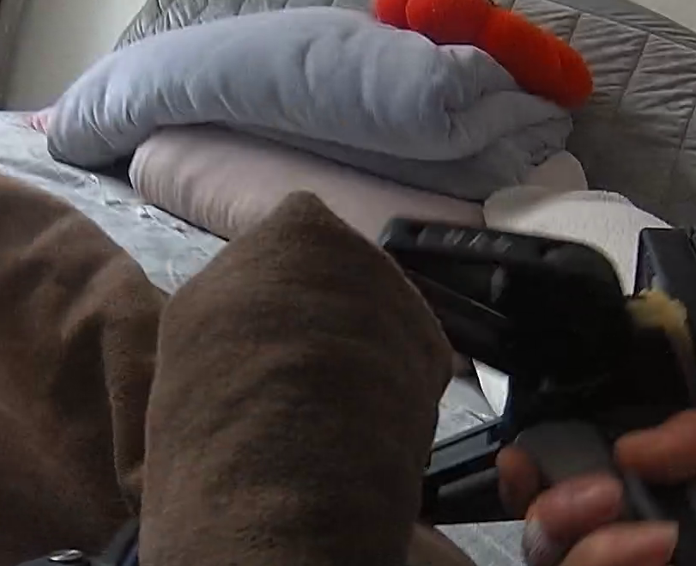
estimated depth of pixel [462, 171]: 702 mm
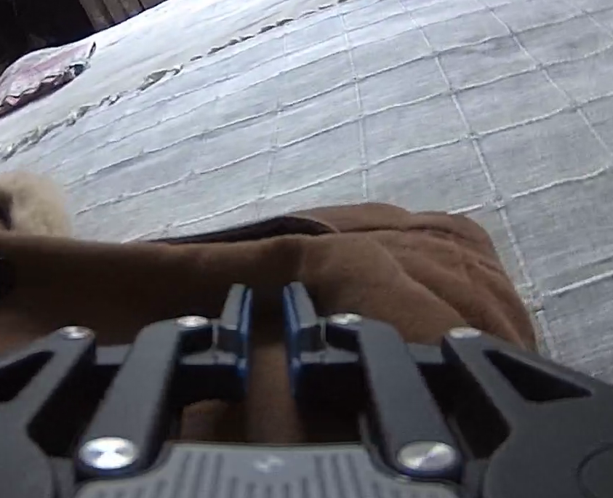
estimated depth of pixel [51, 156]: 633 mm
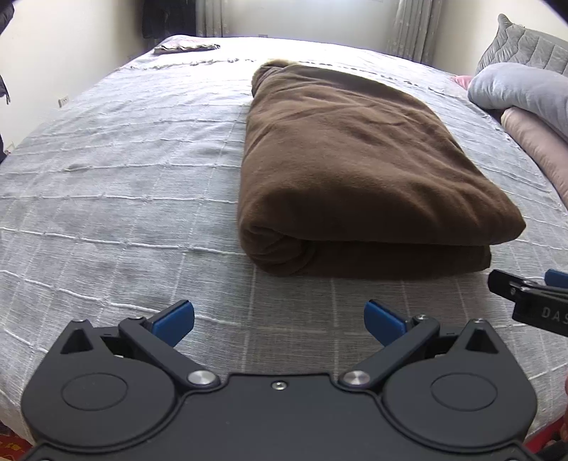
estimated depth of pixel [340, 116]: 251 mm
